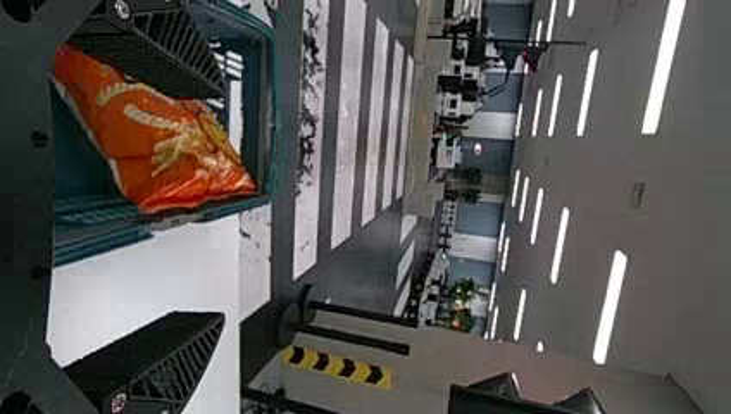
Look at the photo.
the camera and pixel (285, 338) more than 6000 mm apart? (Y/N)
N.
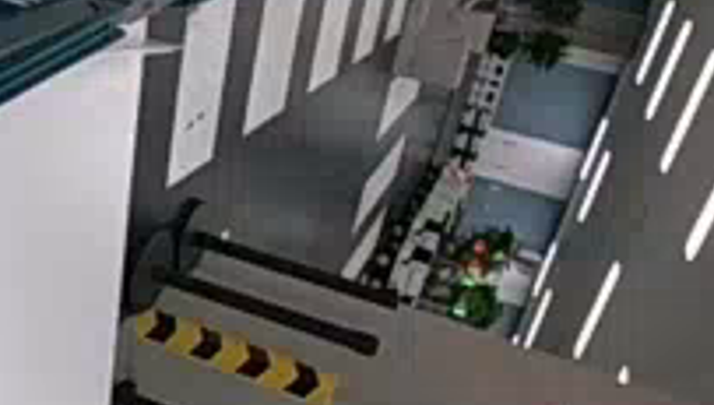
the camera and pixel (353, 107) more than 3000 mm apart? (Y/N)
Y.
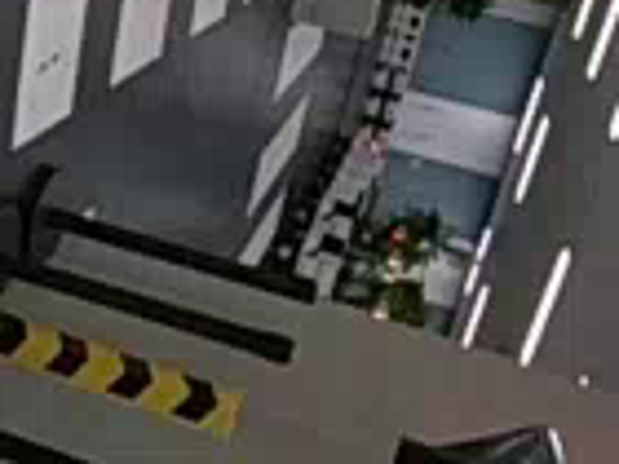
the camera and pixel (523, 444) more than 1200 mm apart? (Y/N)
Y.
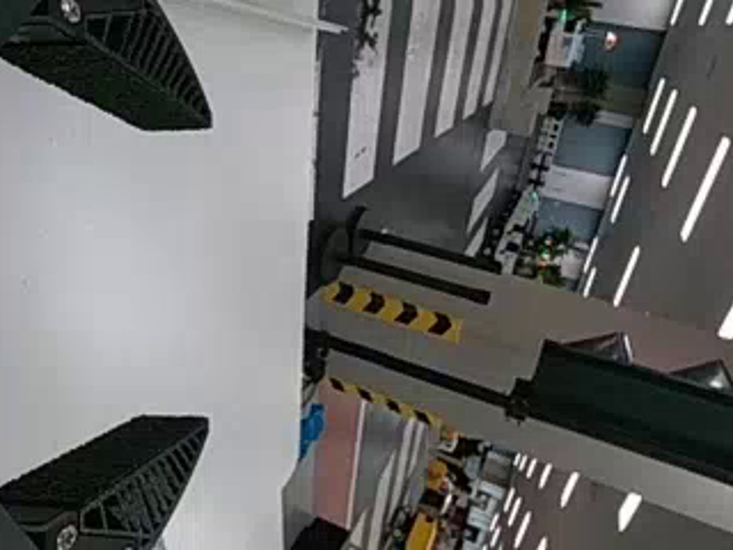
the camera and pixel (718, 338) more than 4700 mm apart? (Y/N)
N.
